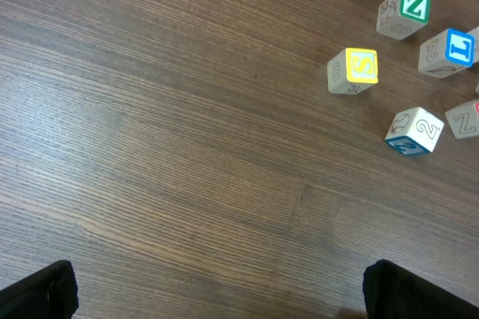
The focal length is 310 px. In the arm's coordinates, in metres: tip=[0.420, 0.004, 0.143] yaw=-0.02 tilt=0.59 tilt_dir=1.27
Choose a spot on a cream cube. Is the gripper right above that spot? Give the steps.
Cream cube: pixel (415, 129)
Going straight down, the gripper lands at: (190, 230)
Offset right in the picture ≈ 0.189 m
Offset up in the picture ≈ 0.087 m
Picture right, in the arm's axes = (cos(yaw), sin(yaw)) = (cos(-0.02), sin(-0.02)) = (1.000, -0.020)
Picture up, in the arm's axes = (-sin(yaw), cos(yaw)) = (0.020, 1.000)
Move = offset right × picture right + offset up × picture up = 0.189 × (1.000, -0.020) + 0.087 × (0.020, 1.000) = (0.191, 0.083) m
New position = tip + move = (0.420, 0.004) + (0.191, 0.083) = (0.611, 0.087) m
Distance to move = √(0.191² + 0.083²) = 0.208 m
Lined up (within 0.02 m)? 0.208 ≥ 0.02, so no
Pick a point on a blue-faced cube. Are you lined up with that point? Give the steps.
Blue-faced cube: pixel (446, 56)
Going straight down, the gripper lands at: (190, 230)
Offset right in the picture ≈ 0.225 m
Offset up in the picture ≈ 0.156 m
Picture right, in the arm's axes = (cos(yaw), sin(yaw)) = (cos(-0.02), sin(-0.02)) = (1.000, -0.020)
Picture up, in the arm's axes = (-sin(yaw), cos(yaw)) = (0.020, 1.000)
Move = offset right × picture right + offset up × picture up = 0.225 × (1.000, -0.020) + 0.156 × (0.020, 1.000) = (0.228, 0.151) m
New position = tip + move = (0.420, 0.004) + (0.228, 0.151) = (0.648, 0.155) m
Distance to move = √(0.228² + 0.151²) = 0.273 m
Lined up (within 0.02 m)? 0.273 ≥ 0.02, so no
